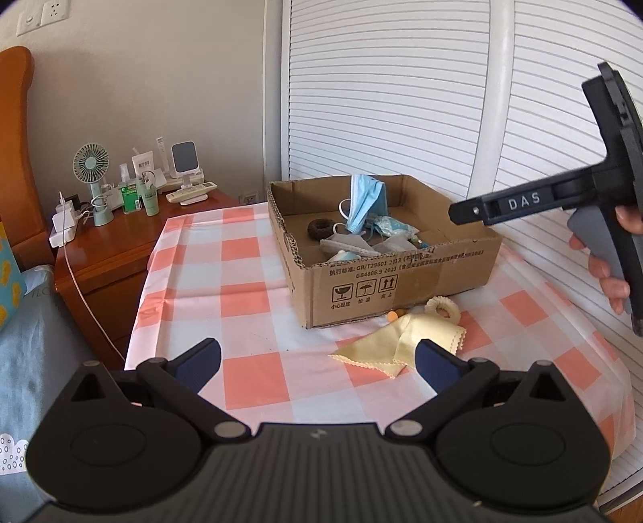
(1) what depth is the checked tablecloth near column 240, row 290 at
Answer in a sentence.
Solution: The depth is 349 millimeters.
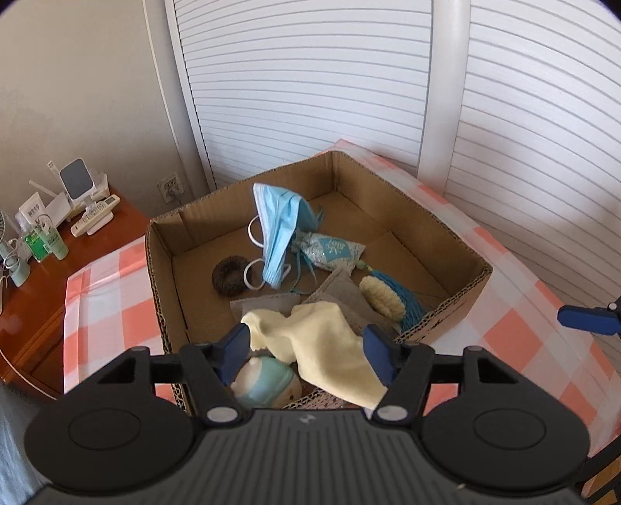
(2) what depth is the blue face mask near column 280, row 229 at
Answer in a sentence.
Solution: The depth is 259 millimeters.
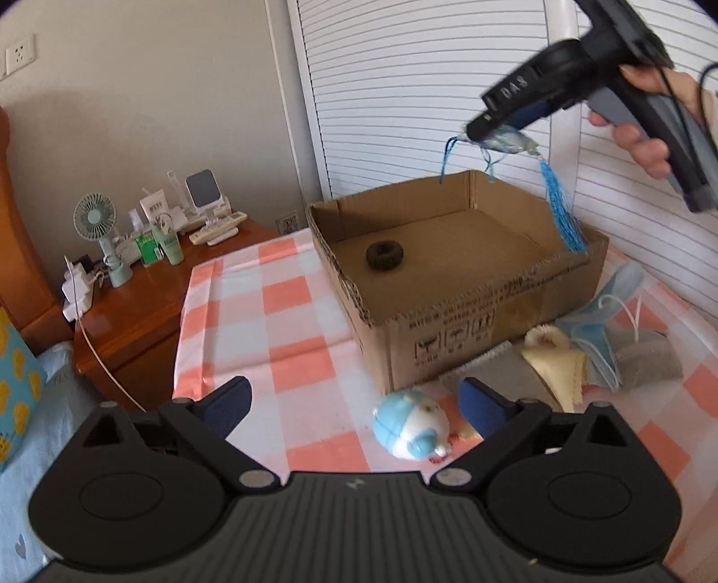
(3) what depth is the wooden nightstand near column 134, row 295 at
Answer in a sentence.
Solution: The depth is 556 millimeters.
